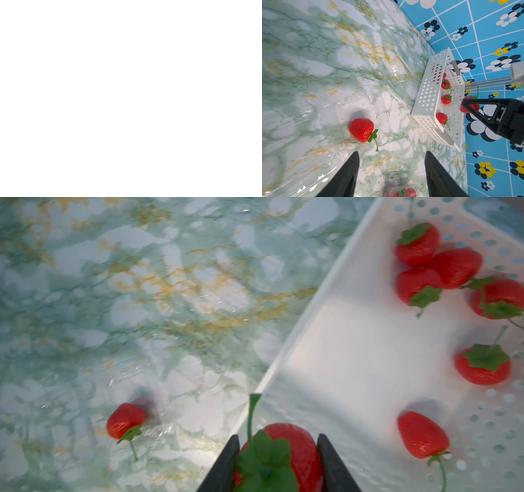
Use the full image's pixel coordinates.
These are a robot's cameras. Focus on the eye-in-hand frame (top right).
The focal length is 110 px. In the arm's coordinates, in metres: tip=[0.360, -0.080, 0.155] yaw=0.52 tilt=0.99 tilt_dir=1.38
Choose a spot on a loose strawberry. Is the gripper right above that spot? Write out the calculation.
Loose strawberry: at (361, 130)
Going straight down, the gripper lands at: (332, 139)
Offset right in the image: about 0.037 m
Offset up in the image: about 0.013 m
Image right, in the arm's axes = (cos(yaw), sin(yaw)) = (cos(0.52), sin(0.52)) = (0.868, 0.497)
Image up, in the arm's axes = (-sin(yaw), cos(yaw)) = (-0.497, 0.868)
Move = offset right * image right + offset up * image up = 0.037 * (0.868, 0.497) + 0.013 * (-0.497, 0.868) = (0.026, 0.030) m
Target = tip + move = (0.360, -0.080) + (0.026, 0.030) = (0.386, -0.050) m
Distance to move = sqrt(0.026^2 + 0.030^2) = 0.040 m
Lined up (within 0.02 m)? 0.040 >= 0.02, so no
